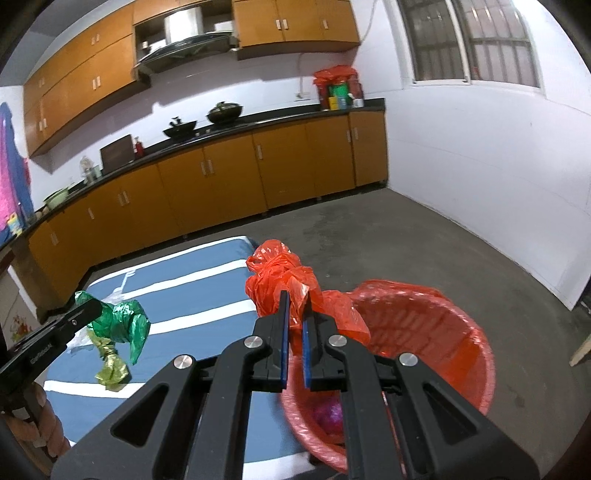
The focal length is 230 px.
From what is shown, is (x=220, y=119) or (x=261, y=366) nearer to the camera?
(x=261, y=366)

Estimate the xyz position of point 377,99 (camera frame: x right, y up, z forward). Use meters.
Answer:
(0.739, 1.270, 1.673)

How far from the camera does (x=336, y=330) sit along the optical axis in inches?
3.41

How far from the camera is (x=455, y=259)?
104.0 cm

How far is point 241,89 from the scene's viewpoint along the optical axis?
5.784ft

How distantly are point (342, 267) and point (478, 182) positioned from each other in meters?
1.020

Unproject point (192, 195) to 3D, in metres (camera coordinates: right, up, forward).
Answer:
(-0.790, 0.342, 1.601)

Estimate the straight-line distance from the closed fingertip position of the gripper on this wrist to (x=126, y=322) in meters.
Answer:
0.153

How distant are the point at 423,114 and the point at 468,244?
3.161 ft

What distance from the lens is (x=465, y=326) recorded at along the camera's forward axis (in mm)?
243

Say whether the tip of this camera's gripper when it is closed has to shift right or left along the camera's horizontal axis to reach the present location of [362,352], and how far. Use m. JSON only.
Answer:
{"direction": "right", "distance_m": 0.022}

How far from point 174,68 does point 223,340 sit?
7.756 ft

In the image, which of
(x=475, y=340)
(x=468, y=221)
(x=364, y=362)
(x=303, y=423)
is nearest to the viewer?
(x=364, y=362)

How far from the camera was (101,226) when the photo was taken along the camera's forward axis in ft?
4.704

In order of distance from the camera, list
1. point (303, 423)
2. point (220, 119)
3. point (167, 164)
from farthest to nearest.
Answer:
point (220, 119) > point (167, 164) > point (303, 423)

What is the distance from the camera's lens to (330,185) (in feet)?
6.167

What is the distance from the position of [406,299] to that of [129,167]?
1884 millimetres

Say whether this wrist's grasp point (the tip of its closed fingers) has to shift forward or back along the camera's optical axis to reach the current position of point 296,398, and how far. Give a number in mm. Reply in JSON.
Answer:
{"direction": "forward", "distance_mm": 84}

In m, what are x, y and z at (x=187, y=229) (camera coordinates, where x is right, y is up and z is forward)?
(-0.873, 0.092, 1.709)

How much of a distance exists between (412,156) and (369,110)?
53.7cm

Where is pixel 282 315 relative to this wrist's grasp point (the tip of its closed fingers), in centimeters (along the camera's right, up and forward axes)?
(-0.6, 0.5, -3.5)

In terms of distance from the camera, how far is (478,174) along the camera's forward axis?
1.007 metres

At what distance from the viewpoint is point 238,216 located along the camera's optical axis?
1790 mm

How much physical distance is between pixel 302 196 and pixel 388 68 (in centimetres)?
137.1

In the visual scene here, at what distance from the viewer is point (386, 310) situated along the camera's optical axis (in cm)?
33.2

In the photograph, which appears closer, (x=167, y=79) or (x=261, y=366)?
(x=261, y=366)

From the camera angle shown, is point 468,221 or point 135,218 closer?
point 468,221
